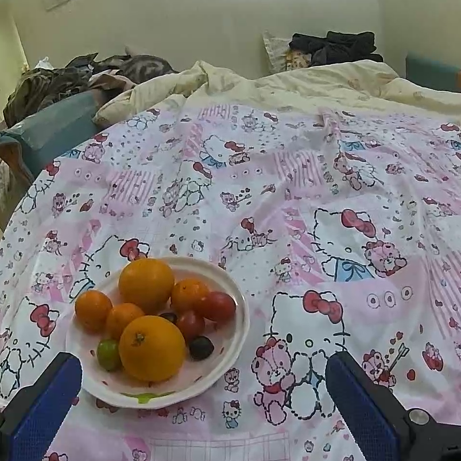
If the small green fruit at <109, 353> were shoved to the right across the picture, would it head toward the edge or the middle?
the middle
In the camera view, does sliding the red tomatoes away from the small green fruit at <109, 353> mean moving it left or right?
right
